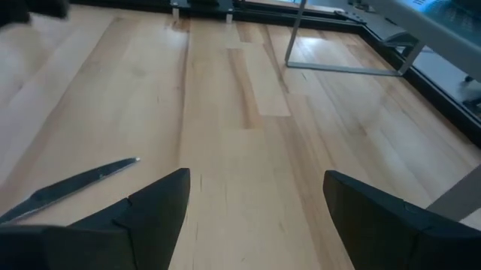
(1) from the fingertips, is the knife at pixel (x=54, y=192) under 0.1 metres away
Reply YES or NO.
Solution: NO
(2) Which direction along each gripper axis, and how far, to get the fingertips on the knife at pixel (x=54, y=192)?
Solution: left: 0.161 metres; down: 0.057 metres; forward: 0.073 metres
